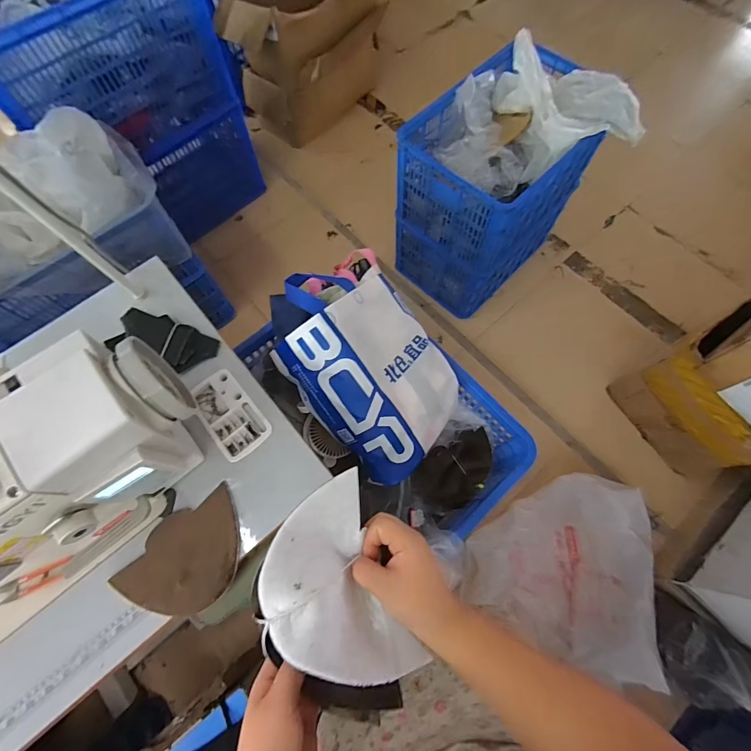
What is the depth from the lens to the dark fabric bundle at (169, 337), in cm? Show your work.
Edge pixels: (120, 319), (219, 352)
Actual size across the view: about 17.2 cm
Size in pixels = sqrt((219 - 120)^2 + (352 - 319)^2) = 104 px
Focal length: about 370 px
Depth = focal length * actual size / size in pixels = 370 * 17.2 / 104 = 61.2 cm
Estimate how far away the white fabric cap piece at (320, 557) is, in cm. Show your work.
Edge pixels: (314, 491), (391, 683)
Actual size across the view: about 18.9 cm
Size in pixels = sqrt((391 - 314)^2 + (683 - 491)^2) = 207 px
Depth = focal length * actual size / size in pixels = 370 * 18.9 / 207 = 33.8 cm
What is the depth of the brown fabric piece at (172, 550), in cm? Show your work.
Edge pixels: (227, 483), (125, 598)
Actual size across the view: about 21.6 cm
Size in pixels = sqrt((227 - 125)^2 + (598 - 483)^2) = 154 px
Depth = focal length * actual size / size in pixels = 370 * 21.6 / 154 = 51.9 cm
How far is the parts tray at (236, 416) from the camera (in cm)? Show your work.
Edge pixels: (202, 381), (254, 449)
Actual size across the view: about 14.0 cm
Size in pixels = sqrt((254 - 202)^2 + (449 - 381)^2) = 86 px
Depth = focal length * actual size / size in pixels = 370 * 14.0 / 86 = 60.2 cm
